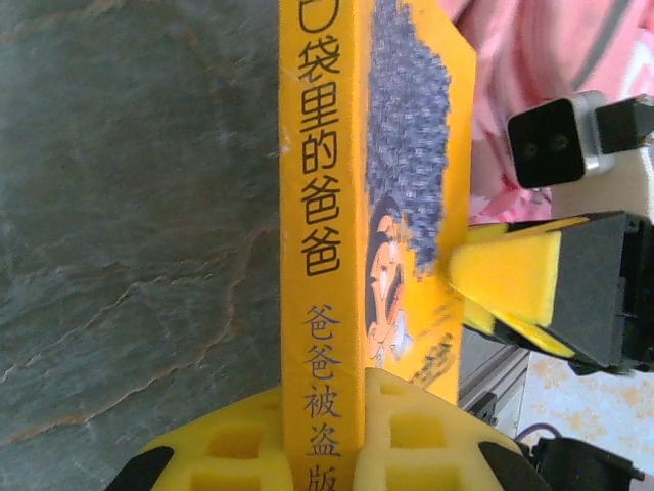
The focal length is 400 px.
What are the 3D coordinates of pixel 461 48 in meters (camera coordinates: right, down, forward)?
(0.056, -0.080, 0.161)

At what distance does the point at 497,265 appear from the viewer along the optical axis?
0.15 meters

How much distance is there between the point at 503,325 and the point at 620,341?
0.06m

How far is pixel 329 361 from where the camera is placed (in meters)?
0.06

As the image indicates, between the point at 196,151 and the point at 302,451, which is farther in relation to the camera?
the point at 196,151

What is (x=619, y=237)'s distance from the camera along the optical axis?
0.15 m

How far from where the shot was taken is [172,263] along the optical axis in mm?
142

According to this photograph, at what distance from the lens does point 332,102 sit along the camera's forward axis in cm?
6.2

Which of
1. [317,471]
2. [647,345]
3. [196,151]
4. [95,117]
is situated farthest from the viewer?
[647,345]

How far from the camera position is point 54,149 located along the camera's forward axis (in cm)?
10.9

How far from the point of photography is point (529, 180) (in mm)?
219

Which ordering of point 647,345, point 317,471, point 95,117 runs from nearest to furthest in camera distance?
point 317,471
point 95,117
point 647,345

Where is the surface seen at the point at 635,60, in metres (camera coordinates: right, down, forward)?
(0.237, -0.140, 0.301)

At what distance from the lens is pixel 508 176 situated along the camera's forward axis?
265mm

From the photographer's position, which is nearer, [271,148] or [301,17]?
[301,17]

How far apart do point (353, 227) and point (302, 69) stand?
2.6 centimetres

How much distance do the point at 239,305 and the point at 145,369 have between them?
0.04 m

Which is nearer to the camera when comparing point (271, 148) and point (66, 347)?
point (66, 347)

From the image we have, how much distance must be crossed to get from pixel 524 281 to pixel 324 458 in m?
0.11

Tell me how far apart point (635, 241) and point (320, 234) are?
15.8 centimetres

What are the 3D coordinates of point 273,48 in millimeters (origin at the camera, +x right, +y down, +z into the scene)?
(-20, -79, 160)

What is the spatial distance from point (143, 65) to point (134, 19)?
0.50 inches

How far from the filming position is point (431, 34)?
13.8cm
